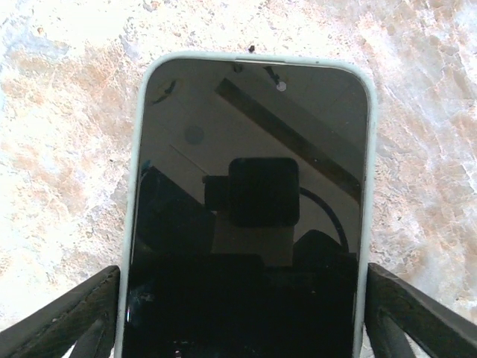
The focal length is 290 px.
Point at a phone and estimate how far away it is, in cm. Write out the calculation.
Position in the image: (250, 201)
Endpoints: (128, 201), (370, 220)
Size in pixels = √((370 - 128)² + (220 - 201)²) = 243 px
Real size ≈ 7.5 cm
Depth = focal length · real size / size in pixels = 290 · 7.5 / 243 = 9.0 cm
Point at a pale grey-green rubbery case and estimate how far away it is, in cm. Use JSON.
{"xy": [212, 56], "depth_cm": 9.2}
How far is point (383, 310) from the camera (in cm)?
7.9
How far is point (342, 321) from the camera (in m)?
0.087
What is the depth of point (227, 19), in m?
0.103
